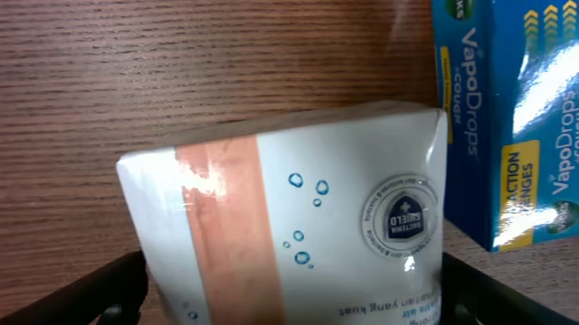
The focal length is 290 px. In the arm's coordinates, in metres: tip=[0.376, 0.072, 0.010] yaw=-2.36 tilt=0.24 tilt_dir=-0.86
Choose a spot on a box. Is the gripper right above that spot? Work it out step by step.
Box: at (286, 216)
Where the gripper would land: (288, 267)
Error right in the picture ≈ -0.001 m
Error up in the picture ≈ 0.026 m
Picture right, in the arm's axes = (cos(yaw), sin(yaw)) = (cos(-2.36), sin(-2.36)) = (-0.710, -0.704)
Picture up, in the arm's axes = (-sin(yaw), cos(yaw)) = (0.704, -0.710)
Move = error right * picture right + error up * picture up = -0.001 * (-0.710, -0.704) + 0.026 * (0.704, -0.710) = (0.019, -0.018) m
New position = tip + move = (0.376, 0.072) + (0.019, -0.018) = (0.395, 0.054) m
Distance to move = sqrt(0.019^2 + (-0.018)^2) = 0.026 m
Lined up (within 0.02 m)? 0.026 >= 0.02, so no
